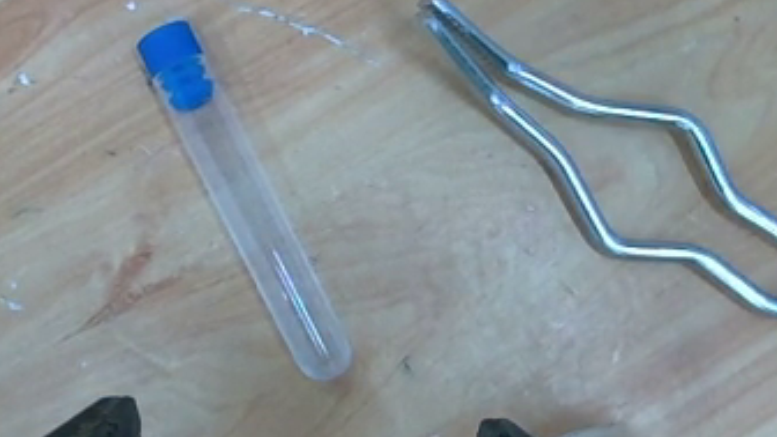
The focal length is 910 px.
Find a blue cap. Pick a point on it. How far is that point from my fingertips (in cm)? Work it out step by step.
Where the fingertips would meet: at (303, 432), depth ≈ 14.9 cm
Blue cap: at (172, 58), depth ≈ 19.4 cm
Ahead = object depth - fingertip depth = 19.4 - 14.9 = 4.5 cm
Right of the fingertips ≈ -2.8 cm
Down from the fingertips ≈ -7.5 cm
Straight-line distance = √(ahead² + right² + down²) = √(4.5² + (-2.8)² + (-7.5)²) = 9.2 cm
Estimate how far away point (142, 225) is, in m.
0.20
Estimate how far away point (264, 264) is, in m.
0.20
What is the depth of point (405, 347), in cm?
20.7
